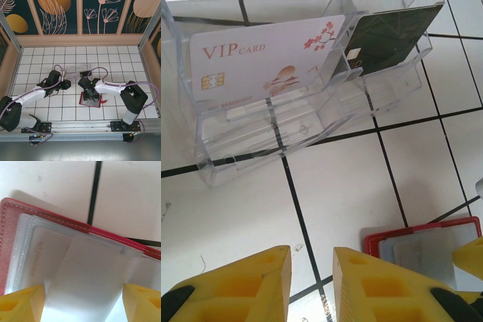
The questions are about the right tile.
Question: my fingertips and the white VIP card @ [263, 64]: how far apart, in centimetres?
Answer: 9.9 centimetres

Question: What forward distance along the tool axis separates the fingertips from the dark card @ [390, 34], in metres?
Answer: 0.136 metres

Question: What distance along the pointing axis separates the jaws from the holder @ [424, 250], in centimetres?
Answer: 10.3 centimetres

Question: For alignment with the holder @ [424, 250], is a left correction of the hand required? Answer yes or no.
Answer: No

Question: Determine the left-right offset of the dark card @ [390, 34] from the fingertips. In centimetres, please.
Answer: Right by 5.5 centimetres

